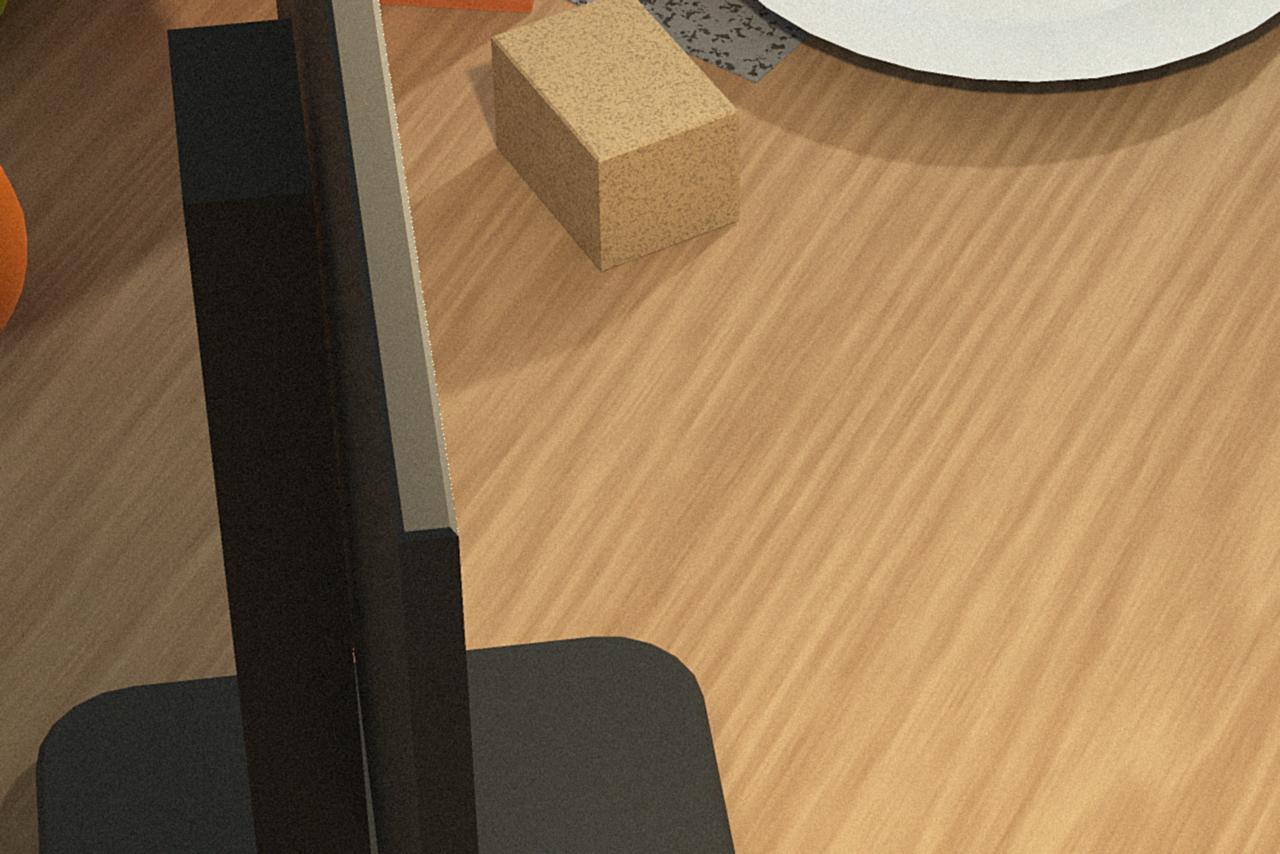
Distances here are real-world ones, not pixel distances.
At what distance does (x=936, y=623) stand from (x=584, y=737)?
0.341ft

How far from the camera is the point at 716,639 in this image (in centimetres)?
113.5

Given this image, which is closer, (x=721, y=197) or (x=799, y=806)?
(x=799, y=806)

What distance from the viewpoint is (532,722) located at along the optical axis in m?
1.101

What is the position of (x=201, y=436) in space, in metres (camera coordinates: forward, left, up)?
(1.195, 0.120, -0.003)

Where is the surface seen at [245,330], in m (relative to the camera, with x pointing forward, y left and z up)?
(0.856, 0.078, 0.019)

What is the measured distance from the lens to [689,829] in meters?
1.074

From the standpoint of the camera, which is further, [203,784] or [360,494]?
[203,784]

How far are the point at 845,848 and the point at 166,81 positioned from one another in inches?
14.38

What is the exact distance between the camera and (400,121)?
50.95 inches

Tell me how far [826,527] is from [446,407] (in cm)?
11.5

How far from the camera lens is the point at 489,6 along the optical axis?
133.1 centimetres

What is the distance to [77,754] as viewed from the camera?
3.594 ft

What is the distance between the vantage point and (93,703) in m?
1.108

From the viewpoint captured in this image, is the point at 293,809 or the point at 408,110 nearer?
the point at 293,809

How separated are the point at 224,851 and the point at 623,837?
0.323 feet

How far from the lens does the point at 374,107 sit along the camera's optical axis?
2.080 ft
